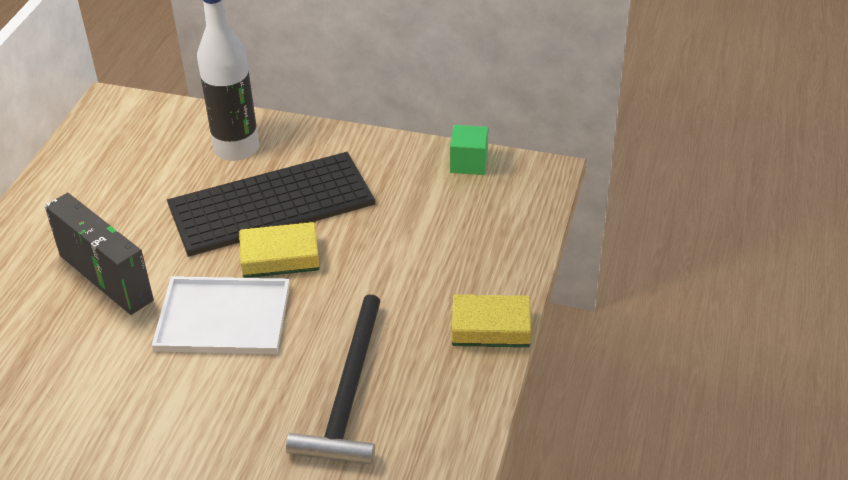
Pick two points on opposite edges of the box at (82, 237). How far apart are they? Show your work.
Physical size ≈ 20.6 cm
Edge pixels: (44, 205), (152, 296)
Apparent size = √((152 - 44)² + (296 - 205)²) = 141 px
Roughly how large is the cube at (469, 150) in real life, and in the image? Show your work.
Physical size ≈ 7.5 cm
Edge pixels: (469, 126), (469, 173)
Apparent size = 173 - 126 = 47 px
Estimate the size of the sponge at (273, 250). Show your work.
Physical size ≈ 11.1 cm
Edge pixels: (240, 254), (316, 246)
Apparent size = √((316 - 240)² + (254 - 246)²) = 76 px
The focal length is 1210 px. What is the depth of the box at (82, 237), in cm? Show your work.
Depth = focal length · physical size / apparent size = 1210 · 20.6 / 141 = 176.8 cm
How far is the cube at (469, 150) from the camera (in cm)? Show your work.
Depth = focal length · physical size / apparent size = 1210 · 7.5 / 47 = 193.1 cm
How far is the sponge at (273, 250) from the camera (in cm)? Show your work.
Depth = focal length · physical size / apparent size = 1210 · 11.1 / 76 = 176.7 cm
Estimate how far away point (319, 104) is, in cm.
251.8
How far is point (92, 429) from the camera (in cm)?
158.2
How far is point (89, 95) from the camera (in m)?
2.120
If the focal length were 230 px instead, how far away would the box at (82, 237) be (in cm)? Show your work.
Depth = focal length · physical size / apparent size = 230 · 20.6 / 141 = 33.6 cm
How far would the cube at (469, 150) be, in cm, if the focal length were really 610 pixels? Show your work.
Depth = focal length · physical size / apparent size = 610 · 7.5 / 47 = 97.3 cm
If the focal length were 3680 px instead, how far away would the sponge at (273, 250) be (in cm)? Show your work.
Depth = focal length · physical size / apparent size = 3680 · 11.1 / 76 = 537.5 cm
